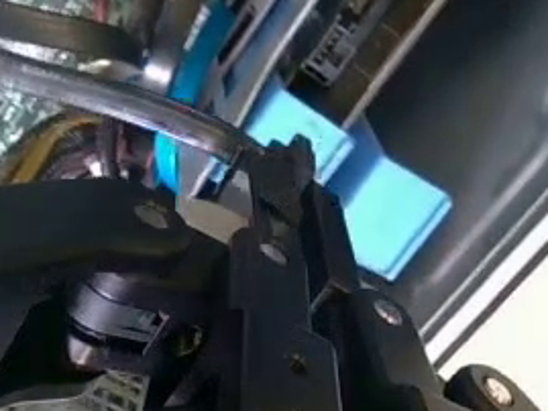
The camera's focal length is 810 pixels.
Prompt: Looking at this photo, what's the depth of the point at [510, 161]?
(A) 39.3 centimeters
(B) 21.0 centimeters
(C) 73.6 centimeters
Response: B

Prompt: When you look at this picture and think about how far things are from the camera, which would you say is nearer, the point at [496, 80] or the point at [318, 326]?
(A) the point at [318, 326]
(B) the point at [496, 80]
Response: A

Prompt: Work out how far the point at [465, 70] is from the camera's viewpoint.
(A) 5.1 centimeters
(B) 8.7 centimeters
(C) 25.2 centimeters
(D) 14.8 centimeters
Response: C

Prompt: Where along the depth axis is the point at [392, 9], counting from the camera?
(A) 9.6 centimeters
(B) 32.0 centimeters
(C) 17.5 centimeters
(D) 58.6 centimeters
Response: C

